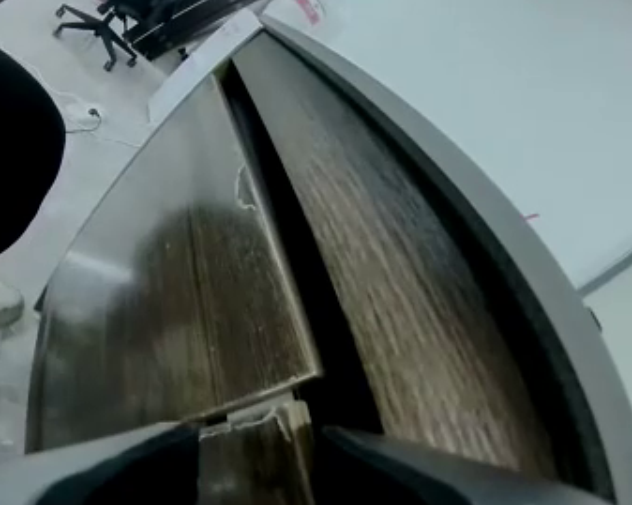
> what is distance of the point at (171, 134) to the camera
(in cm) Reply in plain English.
The point at (171, 134) sits 32.0 cm from the camera.
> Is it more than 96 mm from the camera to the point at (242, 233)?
yes
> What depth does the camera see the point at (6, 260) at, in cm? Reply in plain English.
The z-distance from the camera to the point at (6, 260) is 46.3 cm.
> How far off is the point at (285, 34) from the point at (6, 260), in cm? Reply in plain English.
distance from the point at (6, 260) to the point at (285, 34) is roughly 82.8 cm
